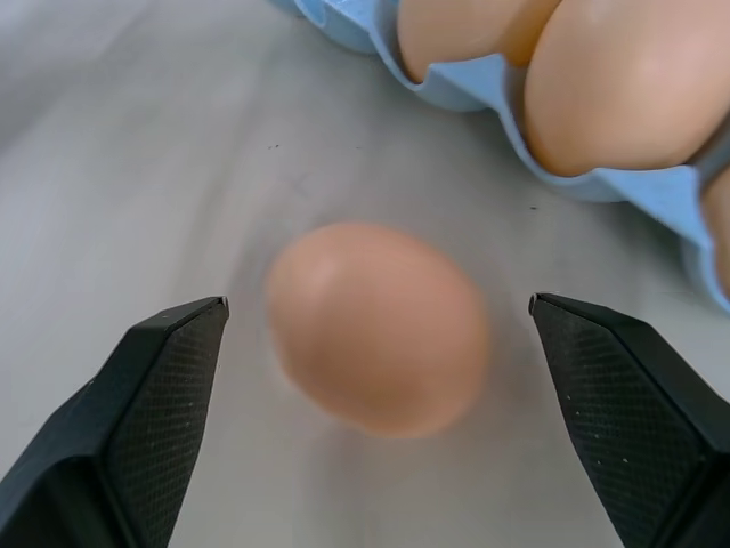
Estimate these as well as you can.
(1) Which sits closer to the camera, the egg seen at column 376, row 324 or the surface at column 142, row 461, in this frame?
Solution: The surface at column 142, row 461, it seems.
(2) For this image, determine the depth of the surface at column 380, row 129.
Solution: That's 146 millimeters.
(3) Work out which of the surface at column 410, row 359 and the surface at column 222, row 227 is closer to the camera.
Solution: The surface at column 410, row 359 is closest.
